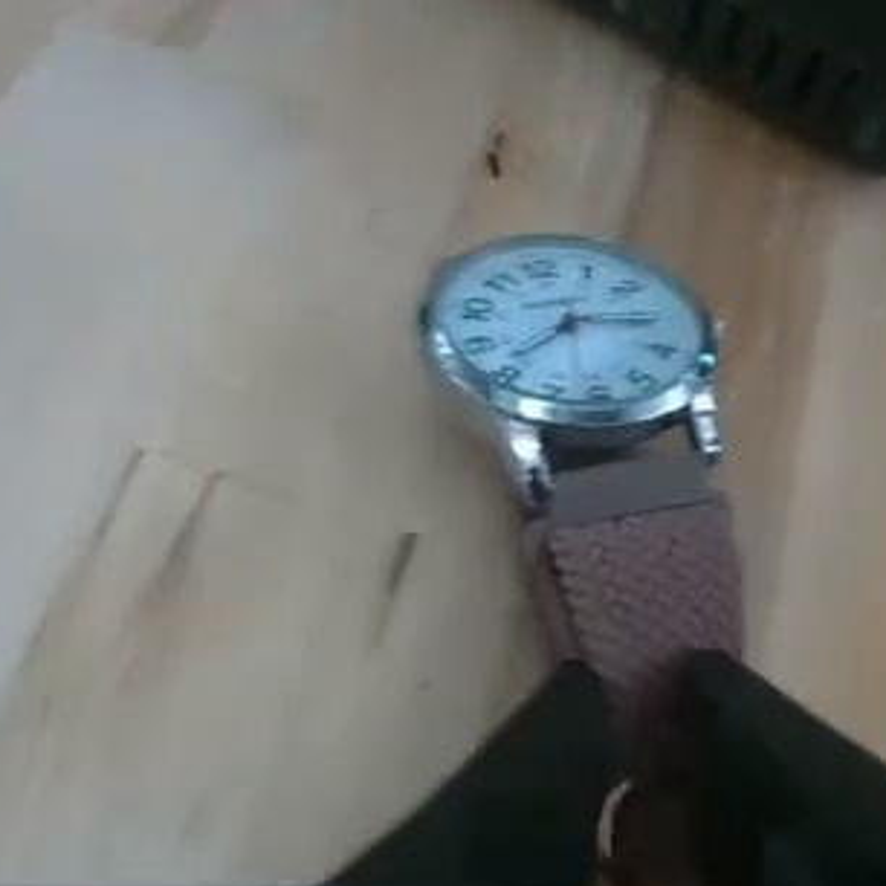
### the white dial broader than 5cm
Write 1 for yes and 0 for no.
0

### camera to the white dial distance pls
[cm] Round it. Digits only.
11

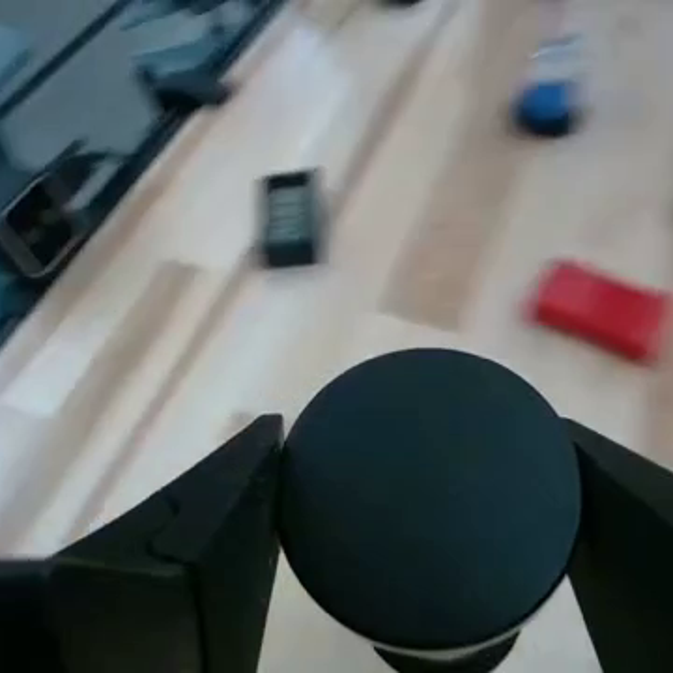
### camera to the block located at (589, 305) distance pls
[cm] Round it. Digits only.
29

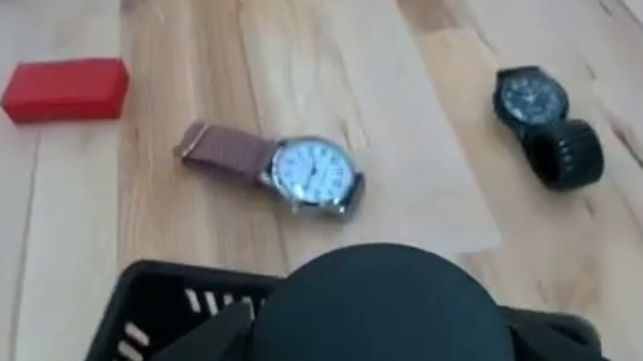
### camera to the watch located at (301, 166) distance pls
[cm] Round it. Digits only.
25

